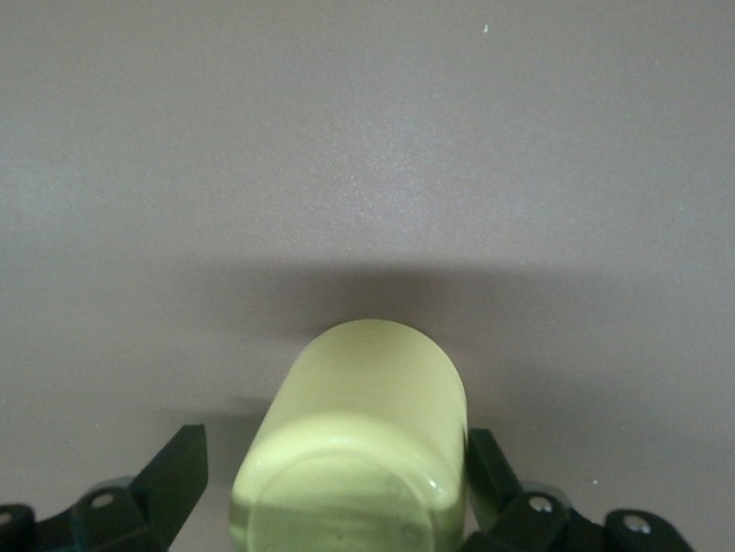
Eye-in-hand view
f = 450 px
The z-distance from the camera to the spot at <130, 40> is 7 inches.
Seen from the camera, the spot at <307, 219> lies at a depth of 7 inches.
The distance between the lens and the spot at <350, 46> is 7 inches.
